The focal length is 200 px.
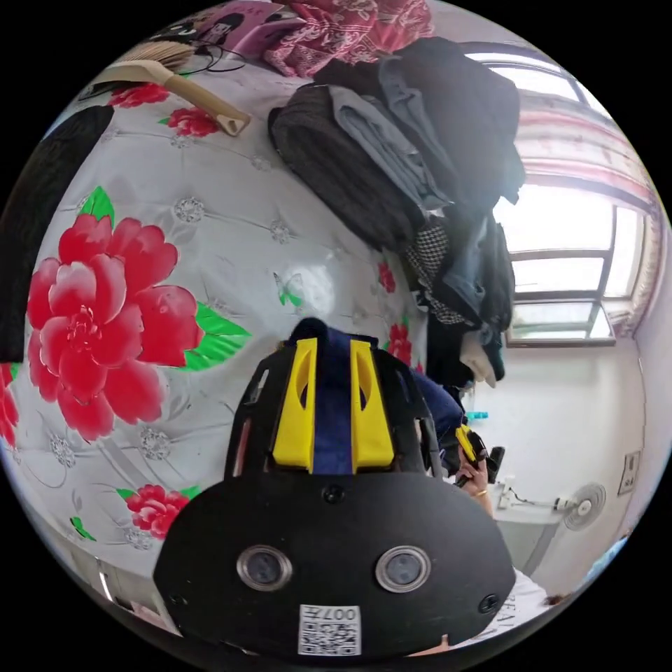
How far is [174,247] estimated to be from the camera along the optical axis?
0.407 feet

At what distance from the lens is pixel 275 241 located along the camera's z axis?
205 millimetres

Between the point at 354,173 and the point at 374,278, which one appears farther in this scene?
the point at 374,278

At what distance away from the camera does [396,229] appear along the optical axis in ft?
1.079

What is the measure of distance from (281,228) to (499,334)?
0.543 metres

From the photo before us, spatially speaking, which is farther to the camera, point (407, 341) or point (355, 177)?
point (407, 341)

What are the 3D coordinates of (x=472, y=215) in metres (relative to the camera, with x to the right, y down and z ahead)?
(0.273, -0.256, 0.295)

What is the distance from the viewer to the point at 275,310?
206mm

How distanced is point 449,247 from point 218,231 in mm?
406

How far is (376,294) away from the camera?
36.6 centimetres

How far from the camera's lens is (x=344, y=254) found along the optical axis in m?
0.299

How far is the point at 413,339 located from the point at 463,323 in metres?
0.141

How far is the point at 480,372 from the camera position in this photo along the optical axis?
22.79 inches

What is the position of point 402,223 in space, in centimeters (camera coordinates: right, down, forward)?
(12.2, -22.2, 32.3)

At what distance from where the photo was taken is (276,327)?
0.207m

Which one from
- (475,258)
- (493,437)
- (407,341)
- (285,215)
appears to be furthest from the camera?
(493,437)

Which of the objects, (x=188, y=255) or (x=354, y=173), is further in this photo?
(x=354, y=173)

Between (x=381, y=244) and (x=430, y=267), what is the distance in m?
0.131

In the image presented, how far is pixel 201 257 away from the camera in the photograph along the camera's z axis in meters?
0.144

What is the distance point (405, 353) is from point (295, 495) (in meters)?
0.450

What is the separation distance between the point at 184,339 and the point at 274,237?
0.146 metres

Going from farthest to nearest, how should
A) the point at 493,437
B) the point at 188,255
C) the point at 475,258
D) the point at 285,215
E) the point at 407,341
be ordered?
the point at 493,437 → the point at 407,341 → the point at 475,258 → the point at 285,215 → the point at 188,255

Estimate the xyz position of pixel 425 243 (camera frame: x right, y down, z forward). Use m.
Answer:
(0.184, -0.205, 0.362)
